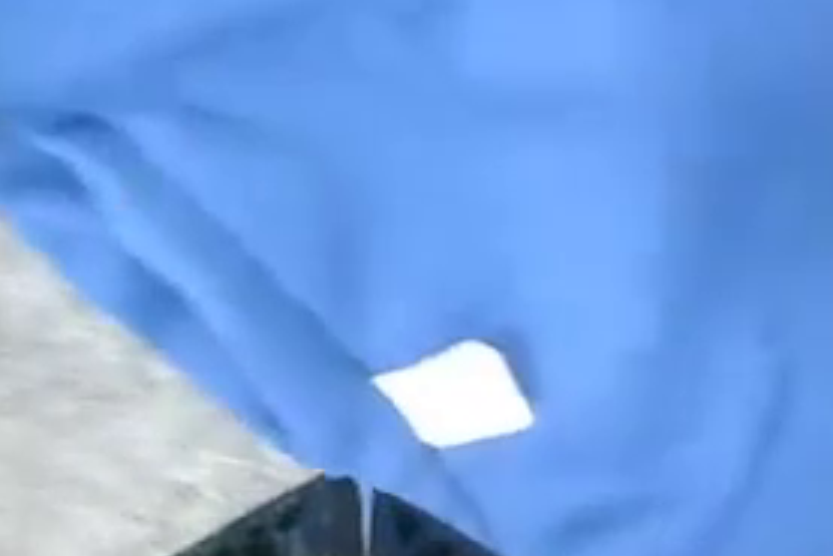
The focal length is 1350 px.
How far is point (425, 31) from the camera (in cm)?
18.2
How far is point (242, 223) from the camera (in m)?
0.188
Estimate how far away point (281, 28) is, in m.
0.179
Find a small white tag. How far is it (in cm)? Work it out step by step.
Location: (458, 398)
Endpoints: (406, 421), (512, 378)
Apparent span = sqrt((512 - 406)**2 + (421 - 378)**2) = 114 px
Real span ~ 1.7 cm
Depth = focal length * real span / apparent span = 1350 * 1.7 / 114 = 20.1 cm
